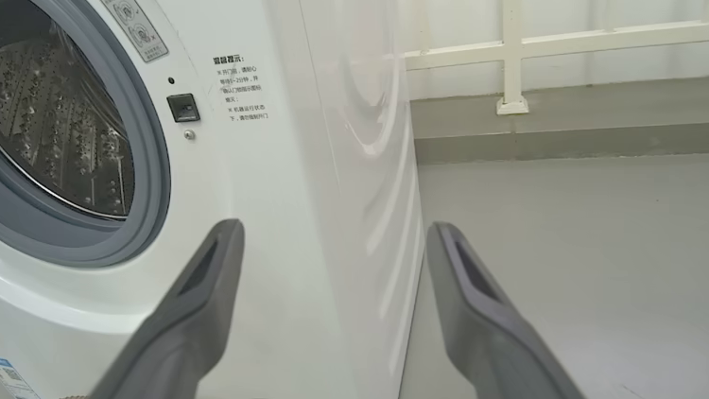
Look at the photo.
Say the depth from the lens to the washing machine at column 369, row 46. 468 mm.
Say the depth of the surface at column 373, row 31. 481 mm.
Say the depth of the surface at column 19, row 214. 502 mm.
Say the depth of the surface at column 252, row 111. 311 mm.
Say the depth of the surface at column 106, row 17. 314 mm.
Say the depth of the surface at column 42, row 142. 602 mm.
